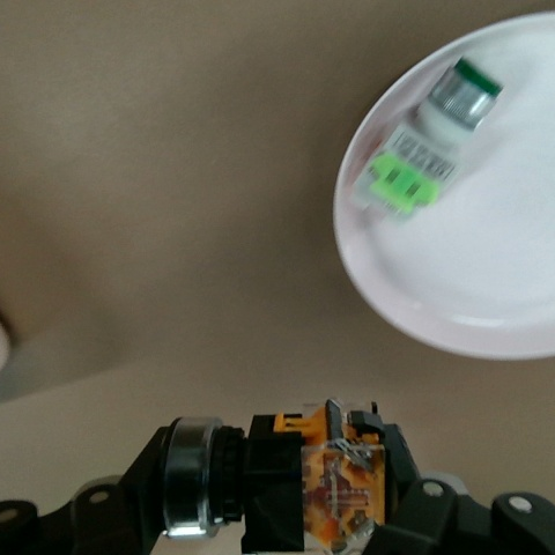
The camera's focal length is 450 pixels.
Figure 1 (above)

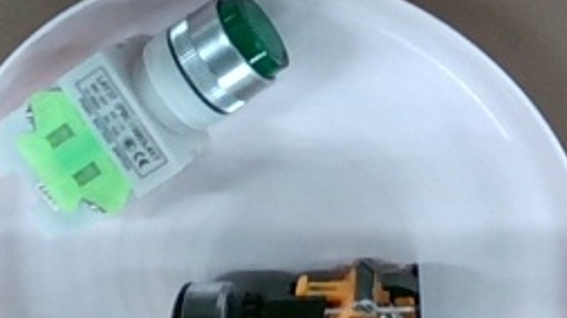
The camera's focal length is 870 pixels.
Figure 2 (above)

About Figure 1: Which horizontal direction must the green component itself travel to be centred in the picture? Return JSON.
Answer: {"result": "left"}
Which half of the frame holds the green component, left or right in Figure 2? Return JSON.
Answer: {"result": "left"}
